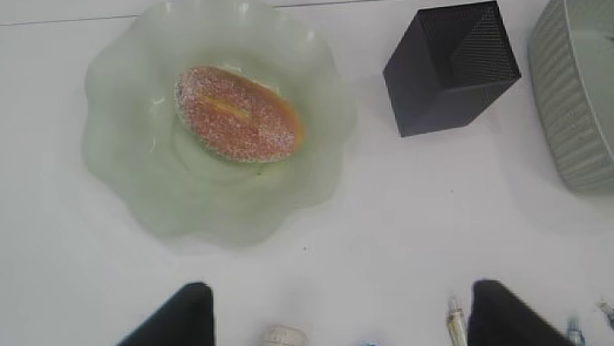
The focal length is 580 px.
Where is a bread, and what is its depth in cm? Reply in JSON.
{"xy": [239, 119], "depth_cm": 46.1}
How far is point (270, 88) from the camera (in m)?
0.531
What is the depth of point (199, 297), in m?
0.108
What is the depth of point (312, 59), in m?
0.508
